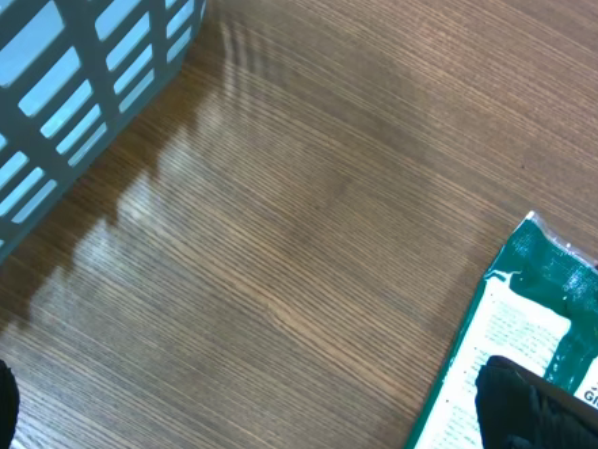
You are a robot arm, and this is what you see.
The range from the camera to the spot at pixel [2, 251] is 203 mm.
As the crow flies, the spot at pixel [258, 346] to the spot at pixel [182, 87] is 166 mm.
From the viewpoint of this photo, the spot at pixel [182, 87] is 272 mm away.
